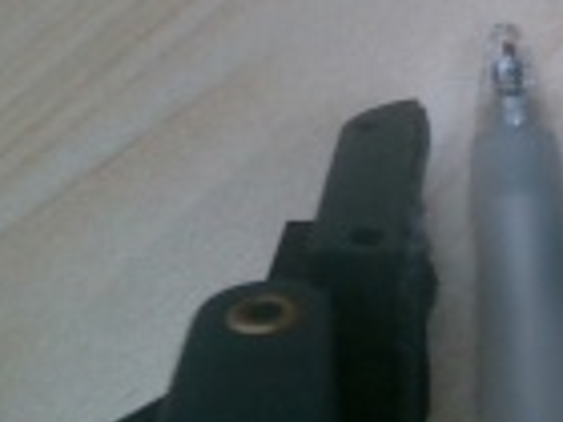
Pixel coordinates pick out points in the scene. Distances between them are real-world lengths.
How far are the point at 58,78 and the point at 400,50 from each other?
0.159ft

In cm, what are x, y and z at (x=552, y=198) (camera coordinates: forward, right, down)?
(9.2, 2.9, -0.1)

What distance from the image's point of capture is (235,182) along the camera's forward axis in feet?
0.40

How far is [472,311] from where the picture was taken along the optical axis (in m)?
0.09

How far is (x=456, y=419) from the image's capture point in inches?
4.01

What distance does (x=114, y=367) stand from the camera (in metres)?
0.12

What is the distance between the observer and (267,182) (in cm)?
12.0

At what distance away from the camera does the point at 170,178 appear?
12.3 centimetres

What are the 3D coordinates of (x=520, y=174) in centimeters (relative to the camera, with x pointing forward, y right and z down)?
(9.2, 2.6, -0.4)

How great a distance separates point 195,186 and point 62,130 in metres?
0.02

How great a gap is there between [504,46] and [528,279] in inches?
1.72

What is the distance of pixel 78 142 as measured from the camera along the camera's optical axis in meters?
0.13

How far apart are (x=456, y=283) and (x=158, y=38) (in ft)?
0.19

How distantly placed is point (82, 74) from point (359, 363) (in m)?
0.07

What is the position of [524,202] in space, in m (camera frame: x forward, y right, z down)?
(0.090, 0.026, -0.001)

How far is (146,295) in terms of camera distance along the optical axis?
0.12m

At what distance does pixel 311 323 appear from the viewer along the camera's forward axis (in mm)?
71

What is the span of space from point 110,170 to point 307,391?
6.7 cm
